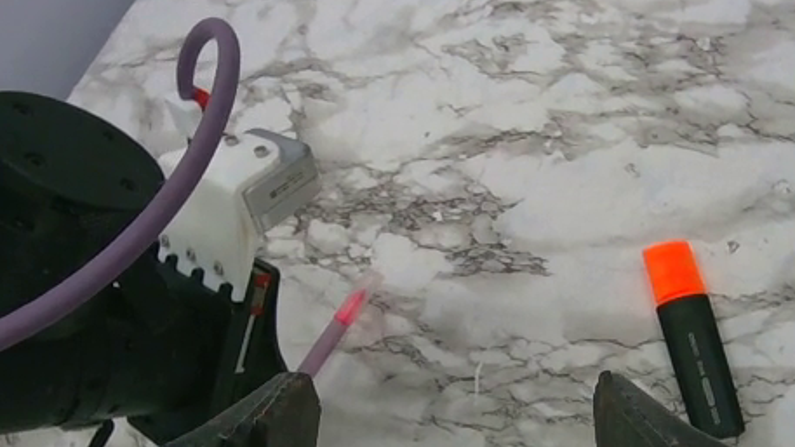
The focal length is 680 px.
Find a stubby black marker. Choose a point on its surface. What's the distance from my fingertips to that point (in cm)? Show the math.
Where the fingertips would meet: pixel (451, 391), depth ≈ 14.9 cm
Stubby black marker: pixel (684, 306), depth ≈ 35.2 cm
Forward = object depth − fingertip depth = 35.2 − 14.9 = 20.3 cm
Right of the fingertips ≈ 11.2 cm
Down from the fingertips ≈ -1.7 cm
Straight-line distance = √(forward² + right² + down²) = √(20.3² + 11.2² + (-1.7)²) = 23.2 cm
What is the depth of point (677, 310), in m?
0.353
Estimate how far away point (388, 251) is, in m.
0.455
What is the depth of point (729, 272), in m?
0.370
